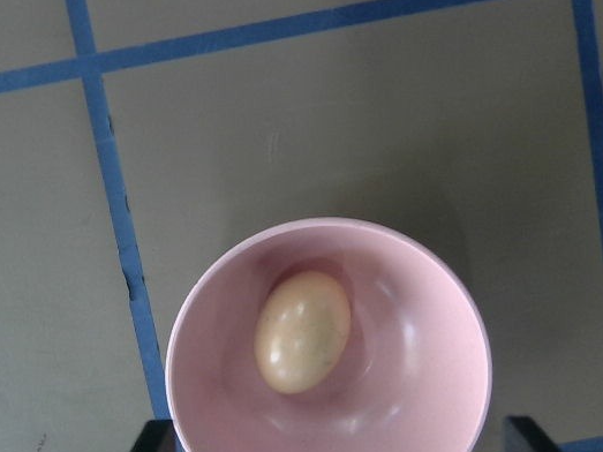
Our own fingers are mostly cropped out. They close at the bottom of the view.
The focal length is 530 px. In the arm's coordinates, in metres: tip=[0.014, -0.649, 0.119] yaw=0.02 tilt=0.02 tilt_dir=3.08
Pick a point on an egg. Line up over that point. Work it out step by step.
Egg: at (302, 334)
Where the gripper would land: (324, 346)
Error right in the image ≈ -0.010 m
Error up in the image ≈ 0.006 m
Image right, in the arm's axes = (cos(yaw), sin(yaw)) = (cos(0.02), sin(0.02)) = (1.000, 0.020)
Image up, in the arm's axes = (-sin(yaw), cos(yaw)) = (-0.020, 1.000)
Move = error right × image right + error up × image up = -0.010 × (1.000, 0.020) + 0.006 × (-0.020, 1.000) = (-0.010, 0.006) m
Goal = tip + move = (0.014, -0.649) + (-0.010, 0.006) = (0.004, -0.643) m
Distance to move = √((-0.010)² + 0.006²) = 0.012 m
Lined up already (within 0.02 m)? 0.012 < 0.02, so yes
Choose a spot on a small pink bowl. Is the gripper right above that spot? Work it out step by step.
Small pink bowl: at (371, 442)
Where the gripper would land: (324, 346)
Error right in the image ≈ 0.023 m
Error up in the image ≈ -0.049 m
Image right, in the arm's axes = (cos(yaw), sin(yaw)) = (cos(0.02), sin(0.02)) = (1.000, 0.020)
Image up, in the arm's axes = (-sin(yaw), cos(yaw)) = (-0.020, 1.000)
Move = error right × image right + error up × image up = 0.023 × (1.000, 0.020) + (-0.049) × (-0.020, 1.000) = (0.024, -0.049) m
Goal = tip + move = (0.014, -0.649) + (0.024, -0.049) = (0.038, -0.698) m
Distance to move = √(0.024² + (-0.049)²) = 0.055 m
Lined up (within 0.02 m)? 0.055 ≥ 0.02, so no
